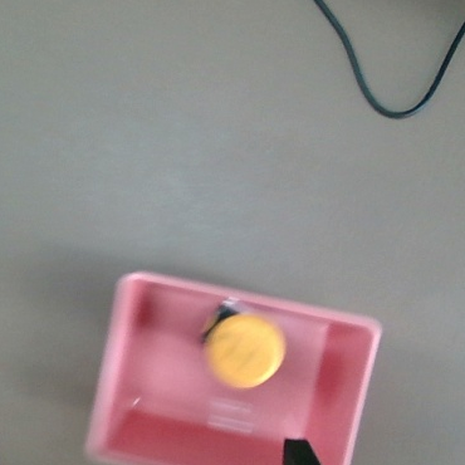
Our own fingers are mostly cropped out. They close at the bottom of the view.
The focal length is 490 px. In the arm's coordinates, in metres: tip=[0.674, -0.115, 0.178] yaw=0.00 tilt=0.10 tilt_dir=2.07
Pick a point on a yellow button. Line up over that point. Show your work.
Yellow button: pixel (244, 347)
Spot straight below the gripper: (171, 352)
Error right in the picture ~ 0.042 m
Error up in the picture ~ 0.018 m
Picture right, in the arm's axes = (cos(yaw), sin(yaw)) = (cos(0.00), sin(0.00)) = (1.000, 0.000)
Picture up, in the arm's axes = (-sin(yaw), cos(yaw)) = (0.000, 1.000)
Move = error right * picture right + error up * picture up = 0.042 * (1.000, 0.000) + 0.018 * (0.000, 1.000) = (0.042, 0.018) m
Goal = tip + move = (0.674, -0.115) + (0.042, 0.018) = (0.716, -0.097) m
Distance to move = sqrt(0.042**2 + 0.018**2) = 0.046 m
Already lined up (within 0.02 m)? 0.046 >= 0.02, so no
